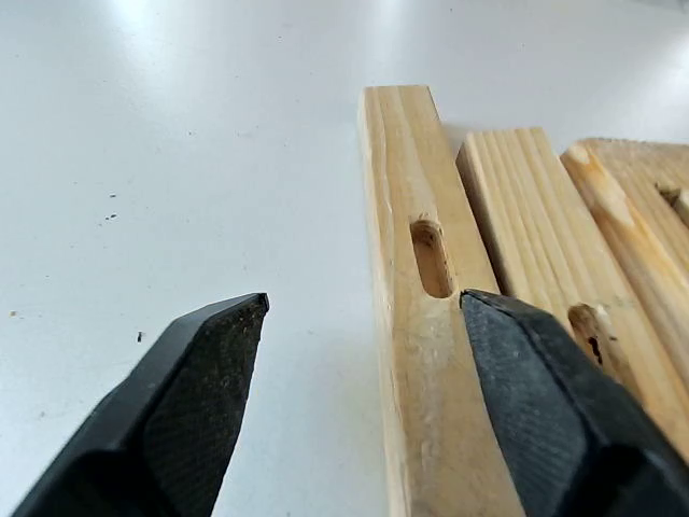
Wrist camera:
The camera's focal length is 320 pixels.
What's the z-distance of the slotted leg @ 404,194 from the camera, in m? The depth is 0.127 meters.
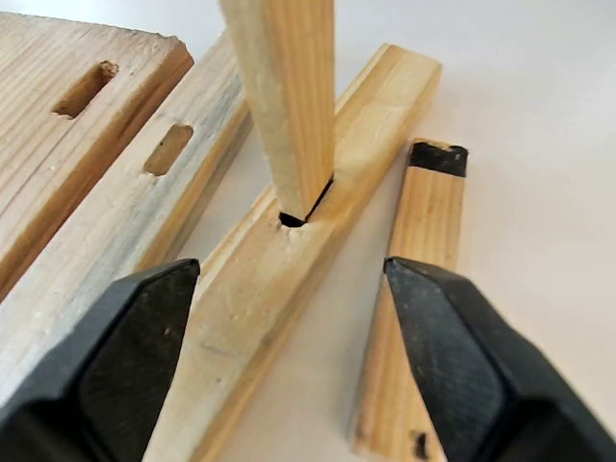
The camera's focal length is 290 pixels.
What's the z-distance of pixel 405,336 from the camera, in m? The depth is 0.085 meters.
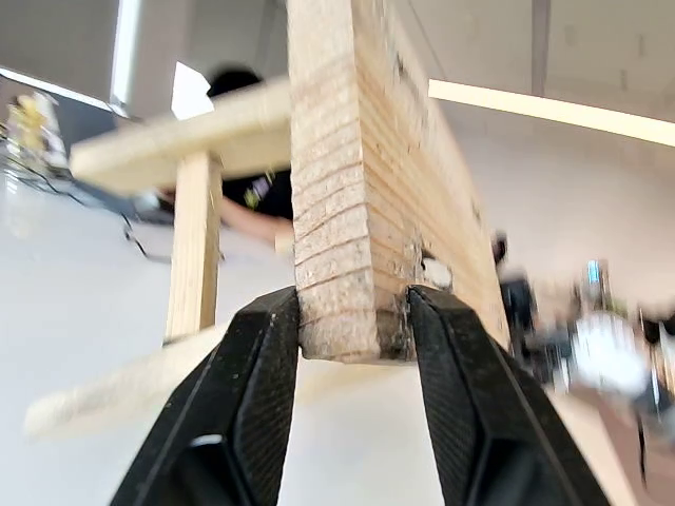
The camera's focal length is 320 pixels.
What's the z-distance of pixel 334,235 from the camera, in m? The depth is 0.098 meters.
